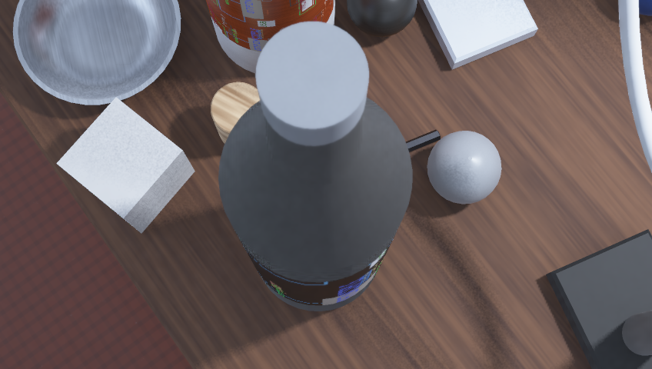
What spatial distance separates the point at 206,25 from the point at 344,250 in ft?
0.90

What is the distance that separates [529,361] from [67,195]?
86.8cm

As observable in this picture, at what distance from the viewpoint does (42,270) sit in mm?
1210

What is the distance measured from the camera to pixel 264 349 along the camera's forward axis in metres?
0.51

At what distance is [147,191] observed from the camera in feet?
1.59

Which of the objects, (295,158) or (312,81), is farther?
(295,158)

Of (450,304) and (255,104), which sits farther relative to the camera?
(450,304)

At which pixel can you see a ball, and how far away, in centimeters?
[464, 167], 49.5 centimeters

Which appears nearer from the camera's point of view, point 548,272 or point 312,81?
point 312,81

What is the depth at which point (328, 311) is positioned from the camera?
0.52m

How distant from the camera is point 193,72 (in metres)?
0.55

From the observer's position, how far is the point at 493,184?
505mm

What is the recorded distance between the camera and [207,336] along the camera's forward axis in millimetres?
516

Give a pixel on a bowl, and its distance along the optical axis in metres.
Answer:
(95, 45), 0.551 metres

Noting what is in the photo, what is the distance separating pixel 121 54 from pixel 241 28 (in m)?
0.10

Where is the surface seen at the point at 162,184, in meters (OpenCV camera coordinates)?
(-0.092, 0.000, 0.501)

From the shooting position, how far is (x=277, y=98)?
23.3 centimetres

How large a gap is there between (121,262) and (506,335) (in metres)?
0.23

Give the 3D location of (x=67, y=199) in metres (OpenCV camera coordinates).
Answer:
(-0.360, 0.021, 1.232)
